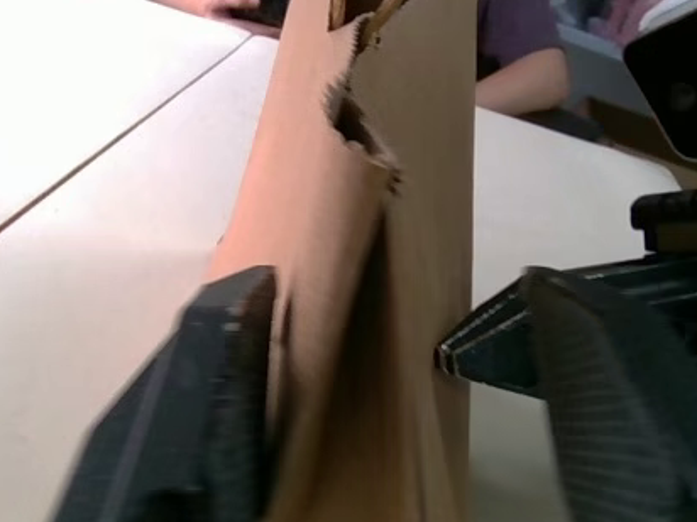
Operator: Is it pixel (386, 195) or pixel (119, 169) that's closer to the camera? Answer in a sentence.
Robot: Pixel (386, 195) is nearer.
Operator: At what distance from the camera does pixel (269, 375) appear? Tell me briefly.
Robot: 8.1 centimetres or so.
Operator: How far off is pixel (317, 436) from whoever took this picture? Tell me briefly.
Robot: 8.2 centimetres, roughly.
Operator: Please identify which of pixel (76, 480) and pixel (367, 51) is nearest the camera. Answer in a sentence.
Robot: Pixel (76, 480) sits closer.
Operator: Between pixel (269, 375) and pixel (628, 377), how far is it? Tell me briefly.
Robot: Straight line: 4.0 centimetres.
